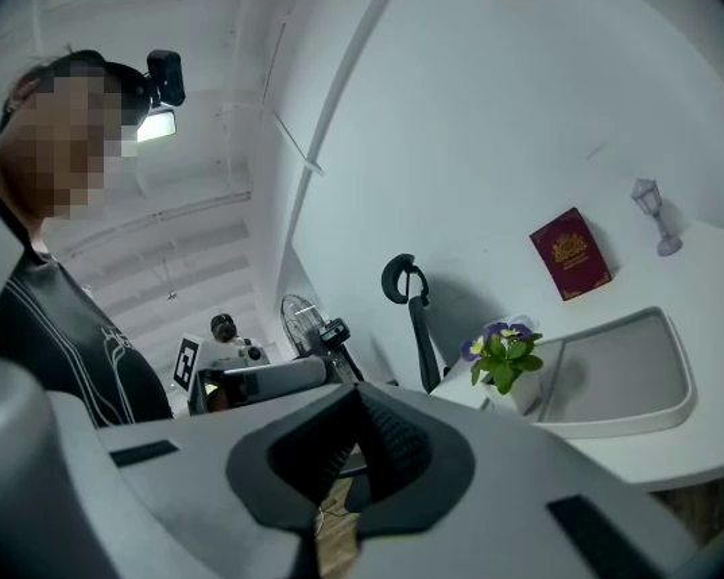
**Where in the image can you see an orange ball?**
There isn't an orange ball in this view.

**How much distance separates the camera from the surface at <262, 200>? Report lengths in cm. Answer in a sentence.**
It's about 209.0cm away.

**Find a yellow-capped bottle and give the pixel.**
I don't see the yellow-capped bottle anywhere in the frame.

**Determine the distance from the surface at <388, 317> to the surface at <548, 220>. Report lengths in cm. Answer in a sentence.**
They're about 92.2cm apart.

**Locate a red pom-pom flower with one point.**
This photo doesn't show any red pom-pom flower.

**Need depth of the flower at <508, 352> from the camera. Report lengths in cm. Answer in a sentence.**
I'd estimate 23.1cm.

